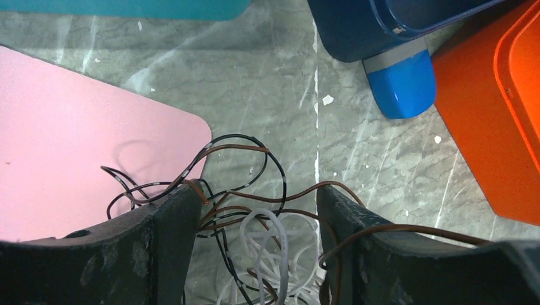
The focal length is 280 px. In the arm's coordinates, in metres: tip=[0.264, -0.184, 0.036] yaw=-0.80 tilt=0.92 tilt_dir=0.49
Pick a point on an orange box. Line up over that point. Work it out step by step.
Orange box: pixel (486, 66)
Where the gripper would land: (243, 180)
Offset right in the picture ≈ 0.149 m
Offset up in the picture ≈ 0.077 m
Picture right, in the arm's axes = (cos(yaw), sin(yaw)) = (cos(-0.80), sin(-0.80)) = (0.697, -0.717)
Picture up, in the arm's axes = (-sin(yaw), cos(yaw)) = (0.717, 0.697)
Move = offset right * picture right + offset up * picture up = 0.149 * (0.697, -0.717) + 0.077 * (0.717, 0.697) = (0.159, -0.053) m
Goal = tip + move = (0.264, -0.184) + (0.159, -0.053) = (0.423, -0.237) m
Length of the move = sqrt(0.159^2 + (-0.053)^2) = 0.168 m
Lined up before moving (within 0.02 m)? 0.168 >= 0.02, so no
